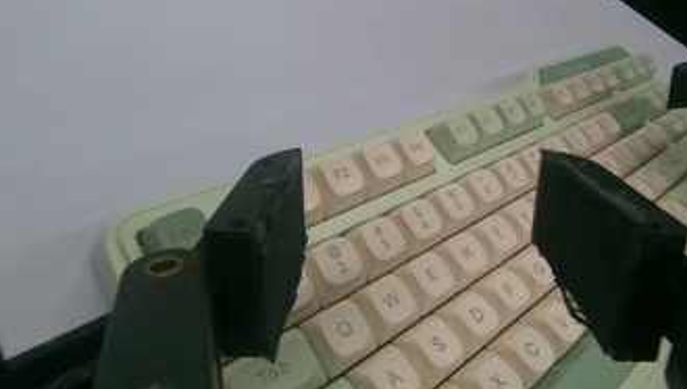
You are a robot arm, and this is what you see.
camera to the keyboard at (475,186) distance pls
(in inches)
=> 7.1 in
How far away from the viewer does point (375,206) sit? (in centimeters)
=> 16.7 cm
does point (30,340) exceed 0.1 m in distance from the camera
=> yes
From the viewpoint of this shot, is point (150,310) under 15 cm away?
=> yes
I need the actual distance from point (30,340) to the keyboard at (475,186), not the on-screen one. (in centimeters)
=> 15.8 cm
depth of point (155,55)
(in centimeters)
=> 23.2 cm
